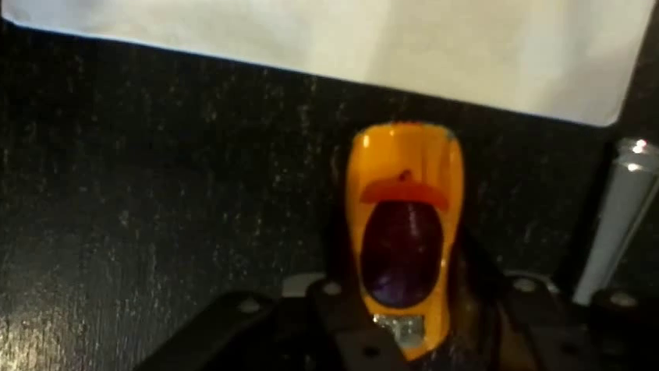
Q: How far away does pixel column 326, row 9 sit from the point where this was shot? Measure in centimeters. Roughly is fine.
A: 15 centimeters.
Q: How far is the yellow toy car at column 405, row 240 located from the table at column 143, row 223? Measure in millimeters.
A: 77 millimeters.
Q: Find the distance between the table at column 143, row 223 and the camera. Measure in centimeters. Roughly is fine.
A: 17 centimeters.
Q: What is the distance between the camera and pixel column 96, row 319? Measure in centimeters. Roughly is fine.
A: 18 centimeters.
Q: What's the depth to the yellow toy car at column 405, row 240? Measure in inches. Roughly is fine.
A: 6 inches.
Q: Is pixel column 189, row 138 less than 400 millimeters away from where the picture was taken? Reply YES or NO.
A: YES.
